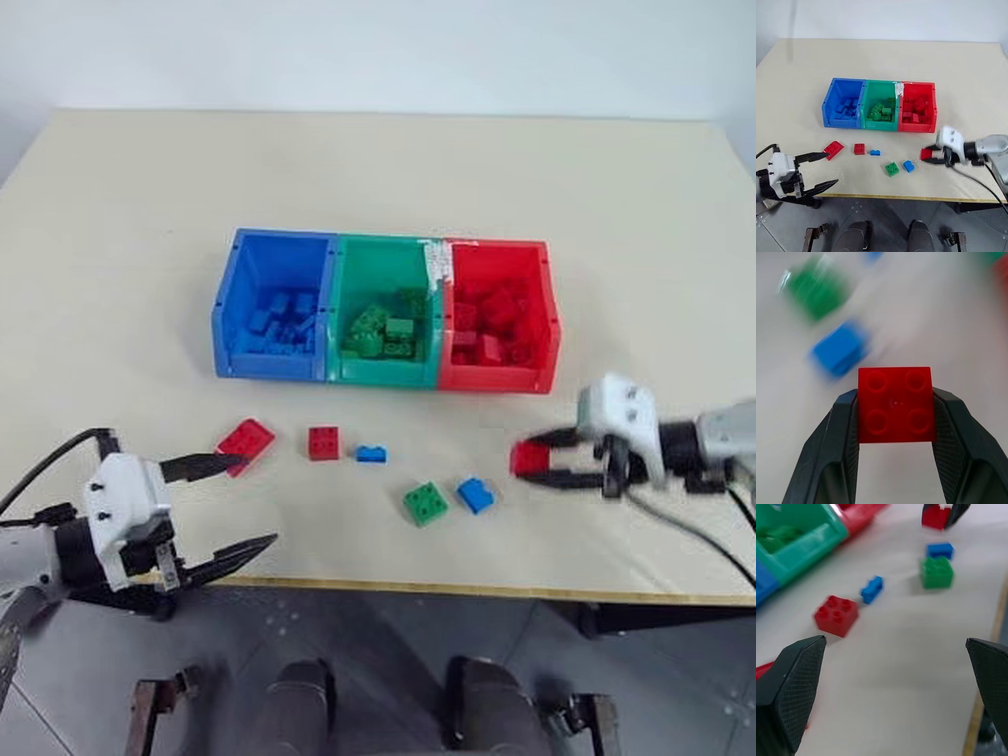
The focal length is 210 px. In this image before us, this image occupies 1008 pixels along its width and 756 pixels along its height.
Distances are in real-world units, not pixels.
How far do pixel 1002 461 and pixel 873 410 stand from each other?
46mm

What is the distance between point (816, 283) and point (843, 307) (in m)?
0.029

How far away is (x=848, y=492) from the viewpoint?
2.59 inches

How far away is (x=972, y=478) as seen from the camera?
6.0 centimetres

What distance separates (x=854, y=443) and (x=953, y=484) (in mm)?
35

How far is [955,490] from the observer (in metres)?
0.065

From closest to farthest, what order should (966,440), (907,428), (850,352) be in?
(966,440) → (907,428) → (850,352)

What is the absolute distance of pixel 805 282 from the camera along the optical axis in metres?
0.163

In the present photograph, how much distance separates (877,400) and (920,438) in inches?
0.89

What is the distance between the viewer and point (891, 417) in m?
0.083

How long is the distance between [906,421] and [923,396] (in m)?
0.013

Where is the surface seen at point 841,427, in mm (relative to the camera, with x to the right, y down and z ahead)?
(-13, 16, 66)

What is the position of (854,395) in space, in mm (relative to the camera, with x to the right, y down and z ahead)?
(-11, 7, 84)

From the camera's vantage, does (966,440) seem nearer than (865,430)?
Yes

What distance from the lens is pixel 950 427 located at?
6.7 centimetres

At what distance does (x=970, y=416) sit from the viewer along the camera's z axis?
0.068m

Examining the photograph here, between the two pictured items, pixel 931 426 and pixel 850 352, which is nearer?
pixel 931 426

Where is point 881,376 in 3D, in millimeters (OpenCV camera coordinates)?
(0, -1, 86)

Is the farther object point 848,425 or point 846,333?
point 846,333

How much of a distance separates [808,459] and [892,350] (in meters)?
0.104

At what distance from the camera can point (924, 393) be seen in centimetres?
8.5

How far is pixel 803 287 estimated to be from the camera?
162 mm

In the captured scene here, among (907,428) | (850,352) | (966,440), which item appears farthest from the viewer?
(850,352)
